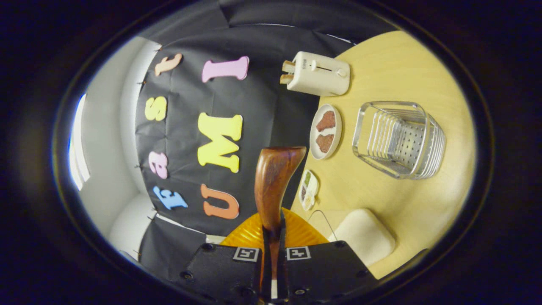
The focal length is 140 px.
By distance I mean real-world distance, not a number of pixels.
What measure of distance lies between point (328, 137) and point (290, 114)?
0.321m

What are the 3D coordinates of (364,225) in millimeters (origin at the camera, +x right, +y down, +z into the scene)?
(182, 158, 185)

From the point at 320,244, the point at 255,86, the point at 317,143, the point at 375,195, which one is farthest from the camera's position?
the point at 255,86

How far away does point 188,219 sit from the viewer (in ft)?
2.966

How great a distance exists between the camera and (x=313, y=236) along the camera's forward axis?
8.0 centimetres

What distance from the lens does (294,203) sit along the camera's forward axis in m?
0.768

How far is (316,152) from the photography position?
1.656 ft

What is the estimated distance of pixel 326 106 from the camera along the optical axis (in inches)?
16.96

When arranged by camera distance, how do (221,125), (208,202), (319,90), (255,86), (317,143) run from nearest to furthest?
(319,90) → (317,143) → (255,86) → (221,125) → (208,202)

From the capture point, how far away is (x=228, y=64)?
58.2cm

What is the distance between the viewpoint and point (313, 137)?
0.558m

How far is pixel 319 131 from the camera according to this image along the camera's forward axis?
516 millimetres

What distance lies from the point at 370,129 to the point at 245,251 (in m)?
0.329

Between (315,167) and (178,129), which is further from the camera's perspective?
(178,129)

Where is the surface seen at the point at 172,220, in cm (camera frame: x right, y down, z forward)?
(-95.0, 71.1, 88.6)

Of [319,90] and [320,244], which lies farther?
[319,90]

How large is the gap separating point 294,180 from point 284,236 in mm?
737

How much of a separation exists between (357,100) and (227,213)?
104.2 cm

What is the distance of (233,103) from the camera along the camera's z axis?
67.7 cm

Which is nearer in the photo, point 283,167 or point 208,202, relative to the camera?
point 283,167

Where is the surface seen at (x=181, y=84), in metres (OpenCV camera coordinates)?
(-0.603, -0.532, 0.634)

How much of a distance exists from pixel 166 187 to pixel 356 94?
135.0cm

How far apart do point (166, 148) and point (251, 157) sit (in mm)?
668
